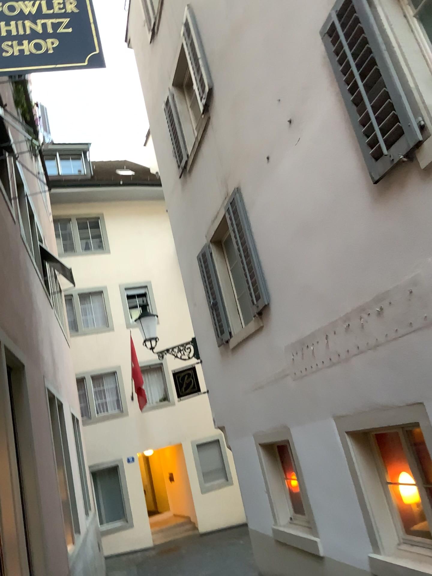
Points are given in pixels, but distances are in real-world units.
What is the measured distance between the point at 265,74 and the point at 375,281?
8.47ft

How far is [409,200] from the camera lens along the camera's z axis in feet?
10.4

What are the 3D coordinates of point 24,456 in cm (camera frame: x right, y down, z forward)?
(-165, 152, 416)

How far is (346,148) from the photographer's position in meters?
3.76

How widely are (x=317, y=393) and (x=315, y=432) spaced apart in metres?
0.43

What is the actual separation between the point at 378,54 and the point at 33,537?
4821mm

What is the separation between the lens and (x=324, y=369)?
456cm

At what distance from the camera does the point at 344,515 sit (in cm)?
455

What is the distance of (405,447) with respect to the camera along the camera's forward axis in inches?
153

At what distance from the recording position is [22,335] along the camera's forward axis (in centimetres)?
465

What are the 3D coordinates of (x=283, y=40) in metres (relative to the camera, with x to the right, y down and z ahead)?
(0.64, -2.24, 4.46)

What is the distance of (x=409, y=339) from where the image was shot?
11.2 feet

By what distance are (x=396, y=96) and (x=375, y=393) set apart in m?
2.23

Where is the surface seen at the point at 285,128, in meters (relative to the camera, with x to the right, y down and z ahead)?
(0.69, -1.50, 4.67)

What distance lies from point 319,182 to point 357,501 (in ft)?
9.38

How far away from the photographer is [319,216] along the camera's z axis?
4.28m

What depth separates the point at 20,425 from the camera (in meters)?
4.07
